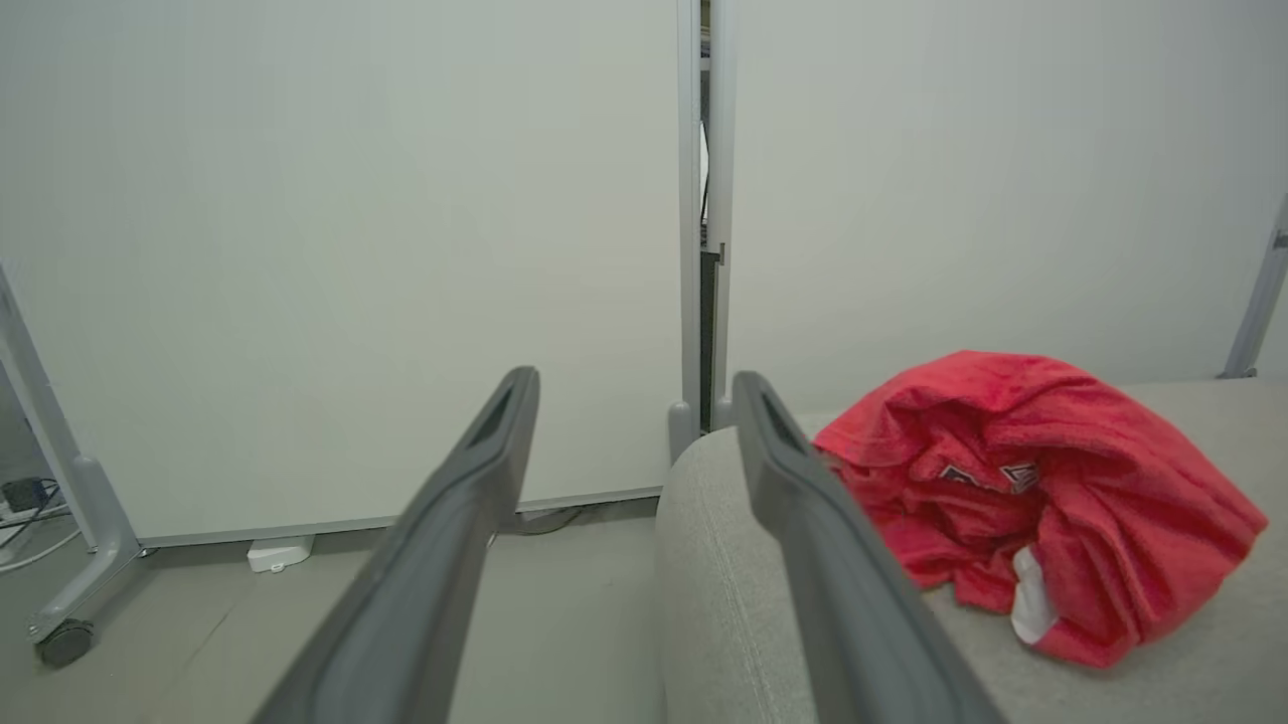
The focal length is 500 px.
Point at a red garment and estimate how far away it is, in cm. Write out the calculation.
Pixel: (1003, 456)
Endpoints: (950, 580), (1132, 399)
Size in pixels = √((1132 − 950)² + (580 − 399)²) = 257 px
Actual size ≈ 13.6 cm
Distance = focal length × actual size / size in pixels = 500 × 13.6 / 257 = 26.5 cm
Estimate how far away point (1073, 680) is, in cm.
22.9
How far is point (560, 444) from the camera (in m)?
0.825
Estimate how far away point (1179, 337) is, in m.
0.876
